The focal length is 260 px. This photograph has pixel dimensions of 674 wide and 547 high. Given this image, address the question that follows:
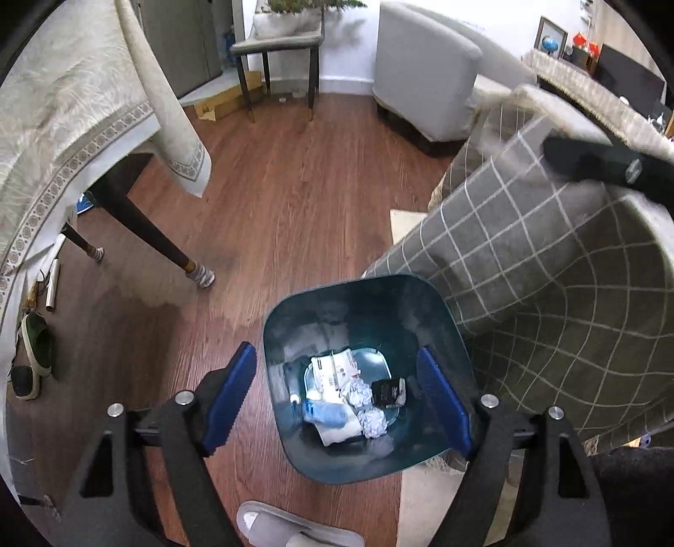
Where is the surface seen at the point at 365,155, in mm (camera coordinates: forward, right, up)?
(921, 118, 477)

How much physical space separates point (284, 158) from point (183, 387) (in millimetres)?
836

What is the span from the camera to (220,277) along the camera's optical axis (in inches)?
24.95

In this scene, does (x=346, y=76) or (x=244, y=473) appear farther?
(x=346, y=76)

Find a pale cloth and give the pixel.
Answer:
[76,126]

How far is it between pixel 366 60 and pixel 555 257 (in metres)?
1.589

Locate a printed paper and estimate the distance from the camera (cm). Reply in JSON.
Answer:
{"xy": [335, 370], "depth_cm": 50.7}

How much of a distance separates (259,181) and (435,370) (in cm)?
88.1

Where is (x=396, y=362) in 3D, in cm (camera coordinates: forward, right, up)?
(49.2, 12.4, -16.7)

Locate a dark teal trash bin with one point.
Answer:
[295, 454]

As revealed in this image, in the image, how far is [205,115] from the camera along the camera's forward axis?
112.4 cm

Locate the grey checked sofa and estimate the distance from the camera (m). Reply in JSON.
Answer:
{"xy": [547, 269], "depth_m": 0.160}

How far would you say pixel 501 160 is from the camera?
0.593 ft

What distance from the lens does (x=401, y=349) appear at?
17.80 inches

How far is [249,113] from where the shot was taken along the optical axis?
3.464 ft

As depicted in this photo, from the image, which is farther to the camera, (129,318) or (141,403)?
(129,318)

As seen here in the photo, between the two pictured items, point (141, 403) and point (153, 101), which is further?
point (141, 403)

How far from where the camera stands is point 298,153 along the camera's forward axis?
92.1 cm

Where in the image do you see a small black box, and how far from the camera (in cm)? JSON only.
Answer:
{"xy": [387, 393], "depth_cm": 45.1}

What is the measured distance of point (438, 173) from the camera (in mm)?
890

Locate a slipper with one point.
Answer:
(278, 526)

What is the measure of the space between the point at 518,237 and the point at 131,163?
4.398 ft

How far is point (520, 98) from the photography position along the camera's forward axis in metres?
0.180
